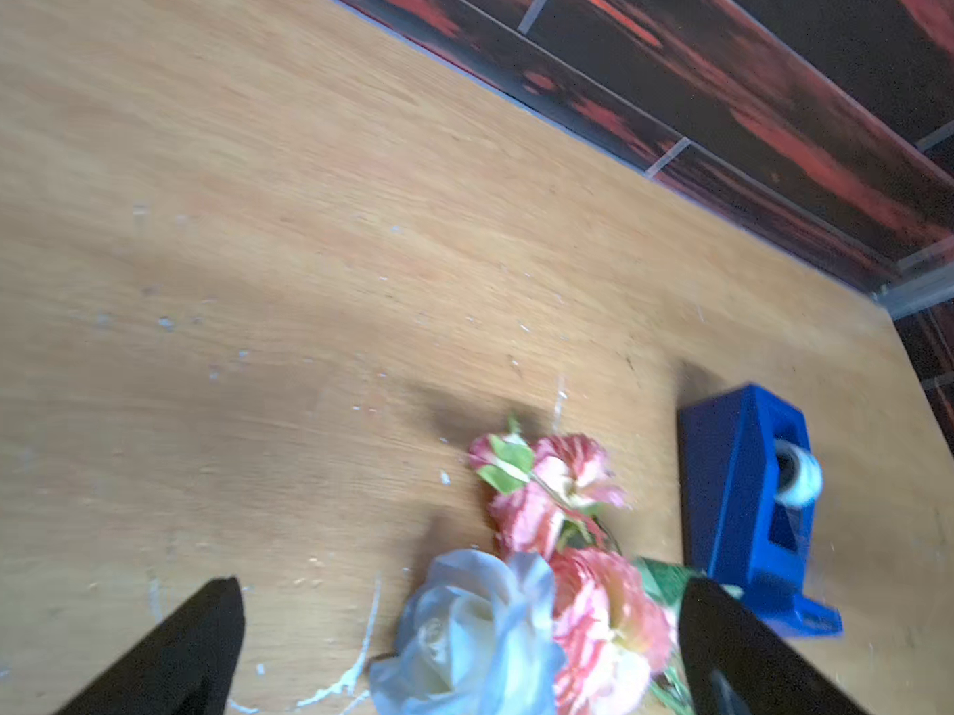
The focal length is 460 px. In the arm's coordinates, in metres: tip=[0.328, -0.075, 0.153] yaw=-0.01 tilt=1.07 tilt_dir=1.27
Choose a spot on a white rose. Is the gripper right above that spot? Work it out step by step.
White rose: at (461, 642)
Spot straight below the gripper: (303, 615)
Offset right in the picture ≈ 0.055 m
Offset up in the picture ≈ -0.009 m
Picture right, in the arm's axes = (cos(yaw), sin(yaw)) = (cos(-0.01), sin(-0.01)) = (1.000, -0.010)
Picture up, in the arm's axes = (-sin(yaw), cos(yaw)) = (0.010, 1.000)
Move = offset right × picture right + offset up × picture up = 0.055 × (1.000, -0.010) + (-0.009) × (0.010, 1.000) = (0.055, -0.010) m
Goal = tip + move = (0.328, -0.075) + (0.055, -0.010) = (0.383, -0.085) m
Length of the move = √(0.055² + (-0.010)²) = 0.056 m
Lined up (within 0.02 m)? 0.056 ≥ 0.02, so no
